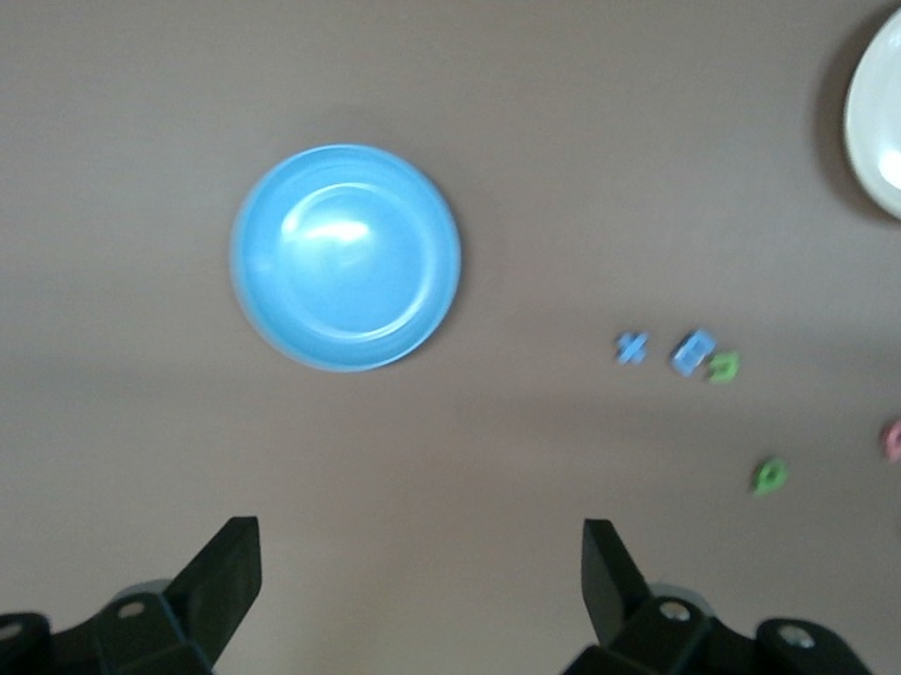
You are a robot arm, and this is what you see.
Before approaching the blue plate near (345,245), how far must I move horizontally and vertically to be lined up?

Shift 91 mm left and 122 mm up.

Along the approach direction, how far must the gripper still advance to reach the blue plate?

348 mm forward.

